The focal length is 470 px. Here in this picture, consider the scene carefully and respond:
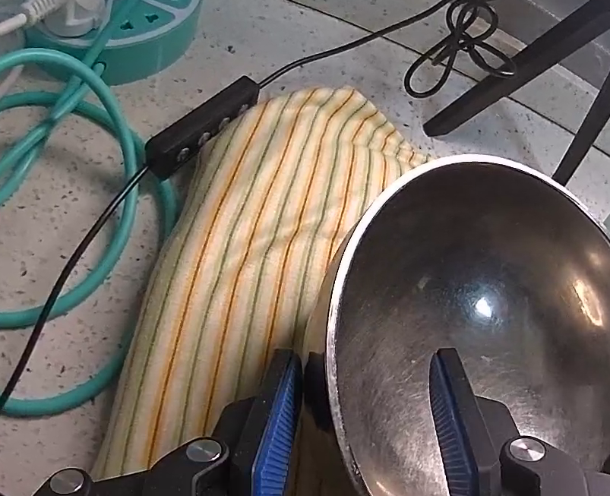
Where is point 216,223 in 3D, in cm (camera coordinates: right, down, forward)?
(-3.6, -1.0, 18.4)

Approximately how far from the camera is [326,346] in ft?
0.34

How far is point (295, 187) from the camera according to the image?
0.21 metres

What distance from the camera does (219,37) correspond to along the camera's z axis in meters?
0.28

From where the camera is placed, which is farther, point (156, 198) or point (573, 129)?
point (573, 129)

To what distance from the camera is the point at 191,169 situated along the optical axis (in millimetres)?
225

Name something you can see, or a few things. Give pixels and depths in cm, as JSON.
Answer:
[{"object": "steel bowl", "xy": [498, 298], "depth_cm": 17.4}, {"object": "teal power hub", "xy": [166, 30], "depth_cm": 23.4}, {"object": "striped cloth", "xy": [256, 231], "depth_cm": 19.1}, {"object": "black tripod", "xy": [570, 26], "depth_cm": 20.9}]

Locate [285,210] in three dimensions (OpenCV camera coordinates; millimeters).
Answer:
(-9, -16, 200)

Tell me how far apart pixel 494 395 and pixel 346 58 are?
0.24 m

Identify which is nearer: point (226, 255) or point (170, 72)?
point (226, 255)

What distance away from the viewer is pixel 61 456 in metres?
0.16

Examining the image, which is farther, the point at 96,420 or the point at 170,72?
the point at 170,72

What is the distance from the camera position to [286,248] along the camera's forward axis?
0.19m

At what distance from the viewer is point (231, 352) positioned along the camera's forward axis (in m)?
0.17

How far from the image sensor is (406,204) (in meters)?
0.15

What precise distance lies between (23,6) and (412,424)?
0.793 feet

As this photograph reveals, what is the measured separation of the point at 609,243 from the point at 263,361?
143mm

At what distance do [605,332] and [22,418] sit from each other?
24.6cm
